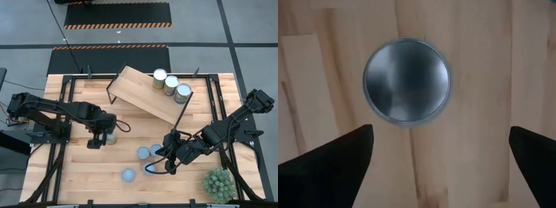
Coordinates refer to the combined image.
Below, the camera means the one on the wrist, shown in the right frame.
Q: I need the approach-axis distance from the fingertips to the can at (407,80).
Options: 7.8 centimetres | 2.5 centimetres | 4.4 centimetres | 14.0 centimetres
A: 4.4 centimetres
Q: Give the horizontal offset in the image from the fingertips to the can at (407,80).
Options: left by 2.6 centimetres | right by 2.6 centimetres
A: left by 2.6 centimetres
